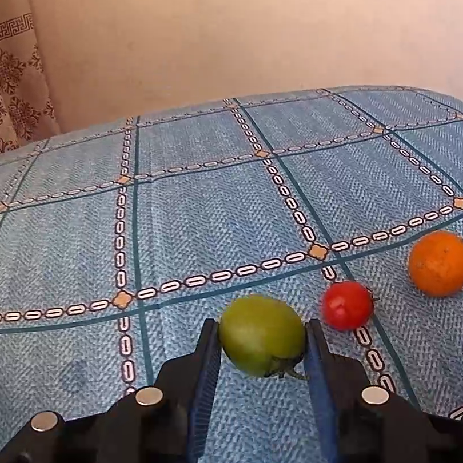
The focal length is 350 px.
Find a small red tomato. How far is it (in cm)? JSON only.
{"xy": [346, 304], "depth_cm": 17.2}
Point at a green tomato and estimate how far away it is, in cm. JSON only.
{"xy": [262, 334], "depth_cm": 10.8}
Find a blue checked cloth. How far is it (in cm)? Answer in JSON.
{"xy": [206, 223], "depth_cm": 24.3}
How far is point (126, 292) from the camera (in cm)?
20.3
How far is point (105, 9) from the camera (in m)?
0.73
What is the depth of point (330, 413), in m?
0.08
